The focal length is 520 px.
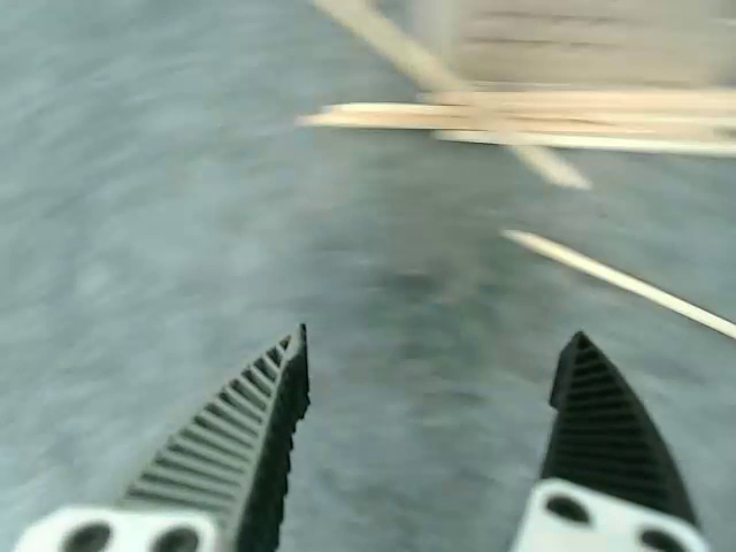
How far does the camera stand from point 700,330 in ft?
0.67

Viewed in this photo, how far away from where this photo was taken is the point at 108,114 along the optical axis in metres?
0.19

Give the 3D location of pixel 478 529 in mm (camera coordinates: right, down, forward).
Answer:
(44, 92, 190)

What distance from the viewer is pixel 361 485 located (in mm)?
187

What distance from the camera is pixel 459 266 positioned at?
0.20m

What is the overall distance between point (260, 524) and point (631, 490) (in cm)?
5.8

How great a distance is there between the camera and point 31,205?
0.18m

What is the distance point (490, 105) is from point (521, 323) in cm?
8.6

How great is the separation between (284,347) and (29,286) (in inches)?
4.56

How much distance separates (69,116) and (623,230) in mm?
211

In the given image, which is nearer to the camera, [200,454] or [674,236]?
[200,454]

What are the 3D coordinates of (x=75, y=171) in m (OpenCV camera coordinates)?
(-0.101, -0.037, 0.187)

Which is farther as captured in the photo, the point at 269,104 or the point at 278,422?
the point at 269,104

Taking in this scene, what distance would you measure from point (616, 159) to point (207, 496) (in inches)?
7.67

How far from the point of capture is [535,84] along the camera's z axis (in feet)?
0.68

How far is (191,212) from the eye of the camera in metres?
0.19

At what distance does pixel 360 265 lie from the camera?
194 mm

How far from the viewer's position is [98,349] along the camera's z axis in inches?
7.25

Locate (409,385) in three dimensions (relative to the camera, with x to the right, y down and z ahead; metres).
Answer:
(0.019, 0.041, 0.192)

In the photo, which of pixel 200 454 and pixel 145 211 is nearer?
pixel 200 454
